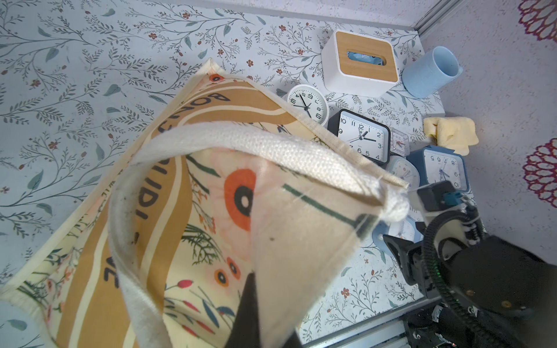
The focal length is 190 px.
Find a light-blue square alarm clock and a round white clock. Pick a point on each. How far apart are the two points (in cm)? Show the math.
Light-blue square alarm clock: pixel (436, 161), depth ≈ 49.7 cm
Round white clock: pixel (304, 96), depth ≈ 42.7 cm
Difference across the image ≈ 37.4 cm
Depth difference = 49.7 - 42.7 = 7.0 cm
Straight-line distance = sqrt(difference across the image^2 + depth difference^2) = sqrt(37.4^2 + 7.0^2) = 38.0 cm
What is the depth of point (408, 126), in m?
0.55
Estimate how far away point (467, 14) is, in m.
0.58
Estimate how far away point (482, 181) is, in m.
0.59
